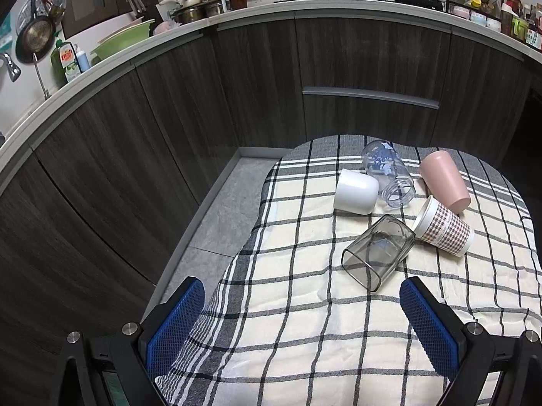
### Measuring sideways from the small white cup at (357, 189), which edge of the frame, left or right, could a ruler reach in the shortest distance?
right

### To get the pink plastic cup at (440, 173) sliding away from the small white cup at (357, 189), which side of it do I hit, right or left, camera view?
left

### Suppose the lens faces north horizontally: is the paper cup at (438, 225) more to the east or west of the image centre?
east

